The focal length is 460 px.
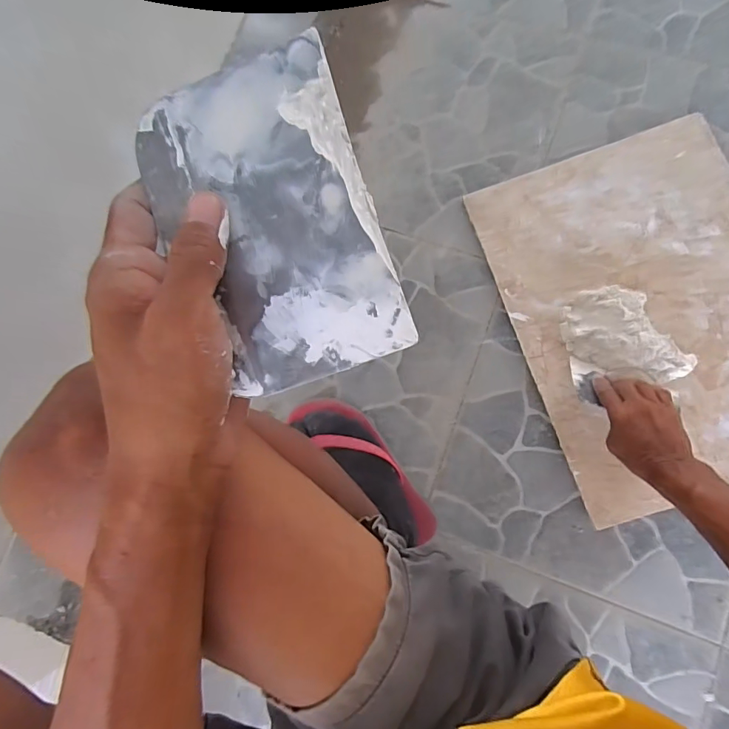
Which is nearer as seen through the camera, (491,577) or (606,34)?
(491,577)

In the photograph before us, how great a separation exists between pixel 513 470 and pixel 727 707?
0.370 metres

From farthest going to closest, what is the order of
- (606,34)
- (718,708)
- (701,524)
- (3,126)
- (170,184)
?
(606,34)
(3,126)
(718,708)
(701,524)
(170,184)

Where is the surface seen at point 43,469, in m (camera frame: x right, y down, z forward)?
(-0.153, 0.050, 0.220)

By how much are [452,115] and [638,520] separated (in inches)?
25.39

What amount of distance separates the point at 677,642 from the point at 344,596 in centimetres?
55.1

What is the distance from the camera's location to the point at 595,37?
2.344 feet

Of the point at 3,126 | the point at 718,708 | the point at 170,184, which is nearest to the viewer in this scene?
the point at 170,184

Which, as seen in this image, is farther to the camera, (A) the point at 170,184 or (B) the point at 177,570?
(A) the point at 170,184

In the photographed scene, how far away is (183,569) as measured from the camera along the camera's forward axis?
19.6cm

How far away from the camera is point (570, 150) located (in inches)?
27.02

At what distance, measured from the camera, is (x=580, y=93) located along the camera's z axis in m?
0.699

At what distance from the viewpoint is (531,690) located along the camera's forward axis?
301 mm

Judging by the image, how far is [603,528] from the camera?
584mm

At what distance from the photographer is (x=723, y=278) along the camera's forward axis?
0.618m

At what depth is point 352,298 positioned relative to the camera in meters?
0.201

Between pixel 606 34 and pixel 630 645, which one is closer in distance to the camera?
pixel 630 645

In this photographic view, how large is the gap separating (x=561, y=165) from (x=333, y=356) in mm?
628

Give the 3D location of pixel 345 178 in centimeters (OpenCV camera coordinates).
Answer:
(-0.8, -8.0, 19.9)

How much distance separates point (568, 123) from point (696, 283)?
0.978 feet

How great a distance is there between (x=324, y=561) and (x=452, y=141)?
668mm

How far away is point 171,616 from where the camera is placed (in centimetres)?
19.2

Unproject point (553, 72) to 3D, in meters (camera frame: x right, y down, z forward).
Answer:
(0.291, -0.450, 0.710)
